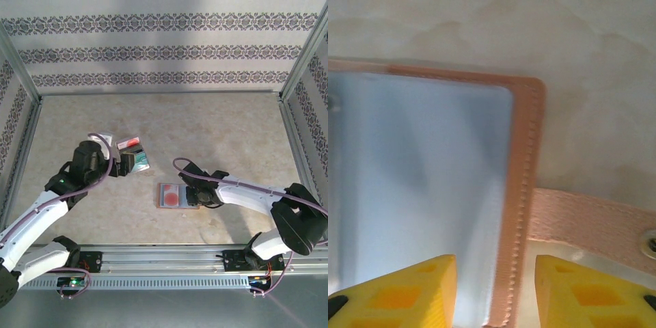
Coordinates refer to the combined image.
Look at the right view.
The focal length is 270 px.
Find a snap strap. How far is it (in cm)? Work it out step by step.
Location: (604, 229)
Edge pixels: (609, 258), (621, 204)
Size in the image = √((621 − 609)² + (258 − 204)²) = 55 px
Real size ≈ 2.2 cm
Distance = focal length × real size ÷ size in the image = 270 × 2.2 ÷ 55 = 10.8 cm
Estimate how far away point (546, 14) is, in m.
0.097
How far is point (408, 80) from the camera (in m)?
0.096
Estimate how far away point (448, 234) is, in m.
0.104
